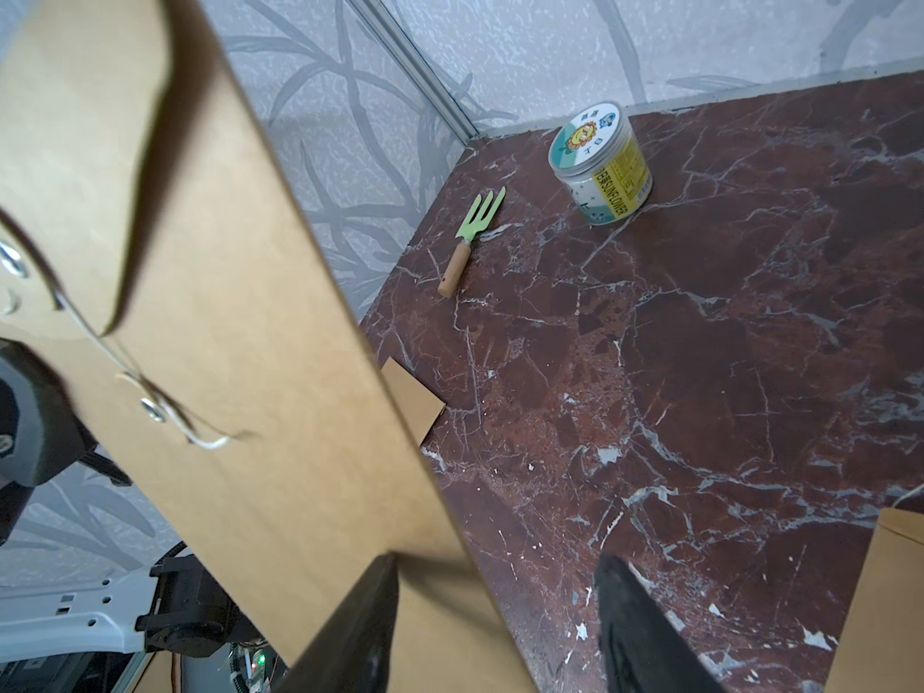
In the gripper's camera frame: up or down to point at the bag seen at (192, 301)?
Up.
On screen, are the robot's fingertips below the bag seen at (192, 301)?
Yes.
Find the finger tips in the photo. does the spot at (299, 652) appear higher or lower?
Lower.
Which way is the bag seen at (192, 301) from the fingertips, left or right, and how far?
6.2 centimeters left.
